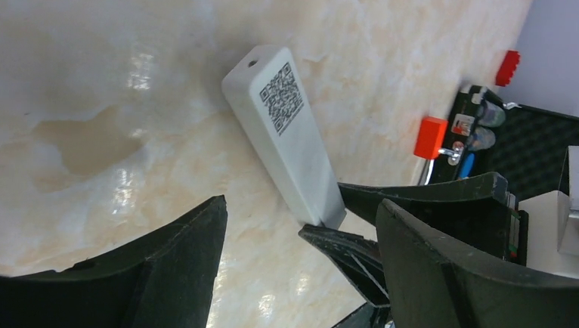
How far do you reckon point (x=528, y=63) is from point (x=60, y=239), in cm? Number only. 90.1
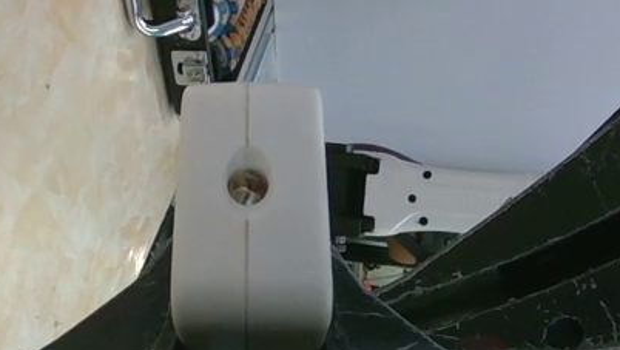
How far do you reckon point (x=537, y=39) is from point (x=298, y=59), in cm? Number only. 29.2
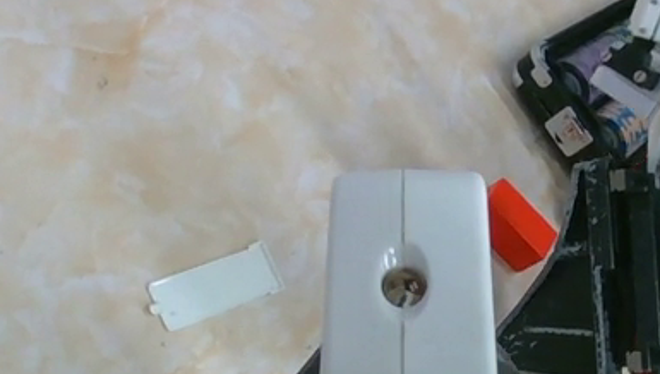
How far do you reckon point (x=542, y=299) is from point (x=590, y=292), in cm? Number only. 2.8
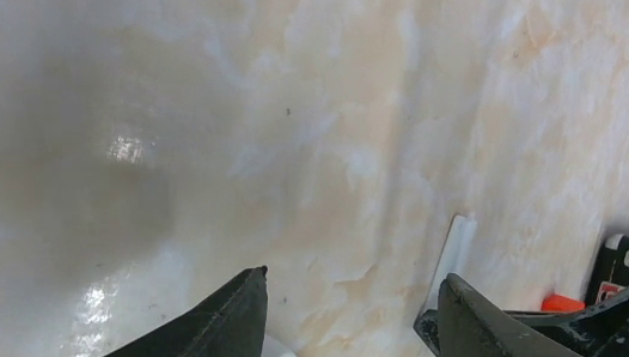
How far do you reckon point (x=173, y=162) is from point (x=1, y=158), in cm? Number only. 4.5
